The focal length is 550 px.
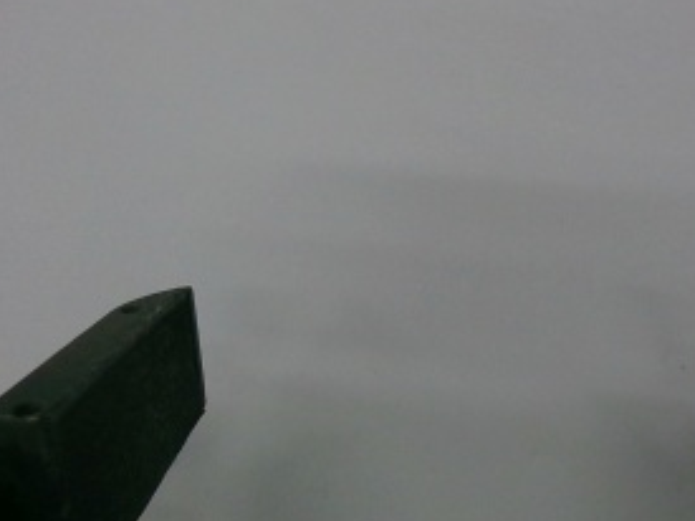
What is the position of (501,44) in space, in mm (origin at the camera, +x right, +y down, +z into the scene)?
(54, -75, 187)

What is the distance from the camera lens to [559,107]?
165mm

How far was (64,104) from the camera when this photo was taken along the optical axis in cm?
18.7

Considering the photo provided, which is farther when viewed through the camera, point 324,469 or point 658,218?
point 658,218

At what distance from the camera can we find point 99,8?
222mm

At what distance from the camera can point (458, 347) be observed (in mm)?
121

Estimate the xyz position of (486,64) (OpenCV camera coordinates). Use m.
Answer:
(0.047, -0.066, 0.182)

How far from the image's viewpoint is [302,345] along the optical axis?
0.413 feet

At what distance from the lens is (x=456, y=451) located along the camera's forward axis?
10.8cm

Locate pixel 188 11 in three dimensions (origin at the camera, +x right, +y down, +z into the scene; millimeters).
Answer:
(-59, -94, 216)

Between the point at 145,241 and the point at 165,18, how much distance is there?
108 mm

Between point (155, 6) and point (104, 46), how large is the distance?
29mm

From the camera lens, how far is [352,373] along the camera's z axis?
0.12 metres

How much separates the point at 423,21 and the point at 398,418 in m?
0.15

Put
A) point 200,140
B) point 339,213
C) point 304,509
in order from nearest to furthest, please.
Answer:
point 304,509 → point 339,213 → point 200,140

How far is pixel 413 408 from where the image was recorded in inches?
4.51

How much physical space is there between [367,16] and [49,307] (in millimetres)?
145

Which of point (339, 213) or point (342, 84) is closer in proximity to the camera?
point (339, 213)

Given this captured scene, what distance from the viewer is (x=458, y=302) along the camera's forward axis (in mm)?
128

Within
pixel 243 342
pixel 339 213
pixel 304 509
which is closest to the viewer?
pixel 304 509

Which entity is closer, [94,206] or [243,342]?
[243,342]

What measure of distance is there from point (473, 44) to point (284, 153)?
0.08 metres

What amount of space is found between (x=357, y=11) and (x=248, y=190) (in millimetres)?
96
